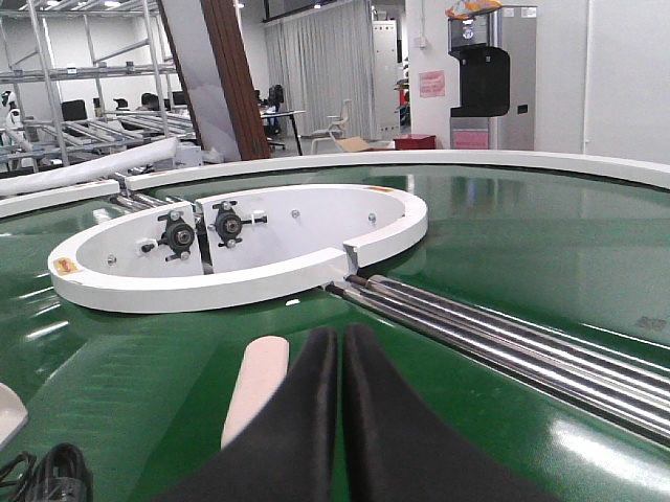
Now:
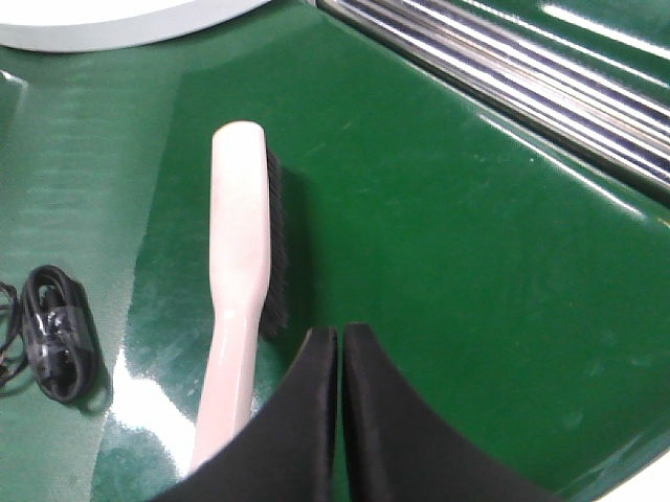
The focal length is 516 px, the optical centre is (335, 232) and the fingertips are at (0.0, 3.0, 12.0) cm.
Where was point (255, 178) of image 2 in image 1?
[276, 370]
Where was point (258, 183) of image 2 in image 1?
[277, 373]
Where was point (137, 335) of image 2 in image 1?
out of view
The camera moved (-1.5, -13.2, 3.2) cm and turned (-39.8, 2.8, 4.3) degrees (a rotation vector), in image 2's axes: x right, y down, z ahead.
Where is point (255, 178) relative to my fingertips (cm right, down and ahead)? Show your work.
In image 1: (276, 370)
Lens distortion: small
With the camera's turn undone = (276, 370) rotated by (39.8, -2.8, -4.3) degrees = (241, -1)
Shift in y = -1 - 178 = -179 px
Pixels from centre = -1 - 232 = -233 px
Depth = (focal length × move down - pixels from centre × move ahead) / shift = (516 × (-13.2) - (-233) × 3.2) / (-179) = (-6811.2 - (-745.6)) / (-179) = -6065.6 / (-179) = 33.9 cm
Right of the camera = (x - centre x) × depth / focal length = (255 - 335) × 33.9 / 516 = -5.3 cm
Down from the camera = (y - centre y) × depth / focal length = (178 - 232) × 33.9 / 516 = -3.5 cm
From the fingertips = (right, down, depth) - fingertips = (-5.3, -3.5, 33.9) - (0.0, 3.0, 12.0) = (-5.3, -6.5, 21.9) cm
Between the fingers? no
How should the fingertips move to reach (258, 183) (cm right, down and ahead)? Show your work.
In image 1: (277, 373)
Lens distortion: small
With the camera's turn undone = (277, 373) rotated by (39.8, -2.8, -4.3) degrees = (243, 2)
Shift in y = 2 - 183 = -181 px
Pixels from centre = 2 - 232 = -230 px
Depth = (focal length × move down - pixels from centre × move ahead) / shift = (516 × (-13.2) - (-230) × 3.2) / (-181) = (-6811.2 - (-736)) / (-181) = -6075.2 / (-181) = 33.6 cm
Right of the camera = (x - centre x) × depth / focal length = (258 - 335) × 33.6 / 516 = -5.0 cm
Down from the camera = (y - centre y) × depth / focal length = (183 - 232) × 33.6 / 516 = -3.2 cm
From the fingertips = (right, down, depth) - fingertips = (-5.0, -3.2, 33.6) - (0.0, 3.0, 12.0) = (-5.0, -6.2, 21.6) cm
Between the fingers? no
